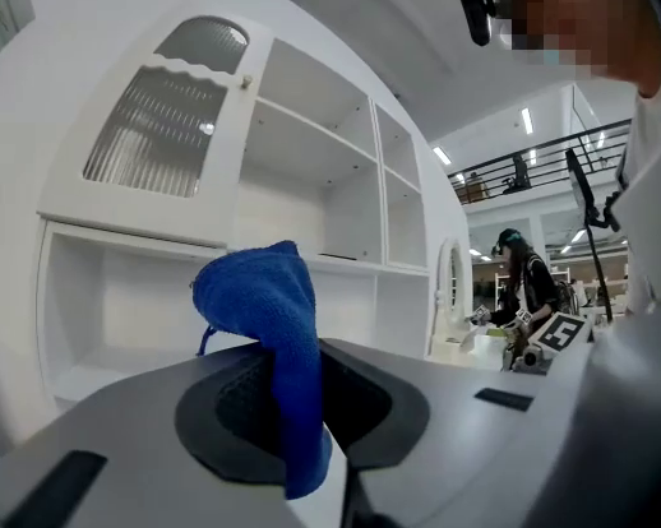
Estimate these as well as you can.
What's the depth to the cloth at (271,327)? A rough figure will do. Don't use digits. Three inches.
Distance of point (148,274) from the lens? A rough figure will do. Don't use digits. Fourteen inches.
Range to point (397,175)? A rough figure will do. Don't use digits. Twenty-four inches.
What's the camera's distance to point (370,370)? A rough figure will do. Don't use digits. Three inches.
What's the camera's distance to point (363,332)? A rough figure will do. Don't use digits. Thirty-three inches.
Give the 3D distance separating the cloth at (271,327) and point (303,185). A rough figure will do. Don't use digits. Twenty-five inches.
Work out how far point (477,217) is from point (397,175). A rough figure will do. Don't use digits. One hundred sixty inches.
